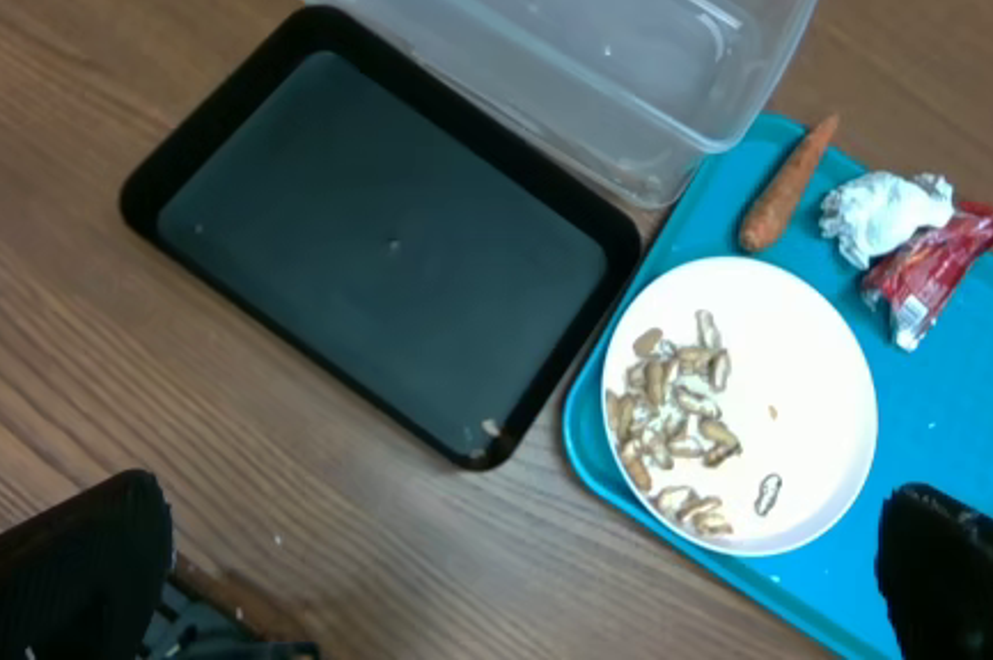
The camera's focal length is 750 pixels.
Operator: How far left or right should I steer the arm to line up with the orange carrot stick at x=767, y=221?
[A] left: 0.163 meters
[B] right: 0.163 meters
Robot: B
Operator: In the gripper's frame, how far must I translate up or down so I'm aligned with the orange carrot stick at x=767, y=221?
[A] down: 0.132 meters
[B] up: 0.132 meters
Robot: A
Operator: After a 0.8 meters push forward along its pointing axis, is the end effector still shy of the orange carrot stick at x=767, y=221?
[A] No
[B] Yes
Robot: A
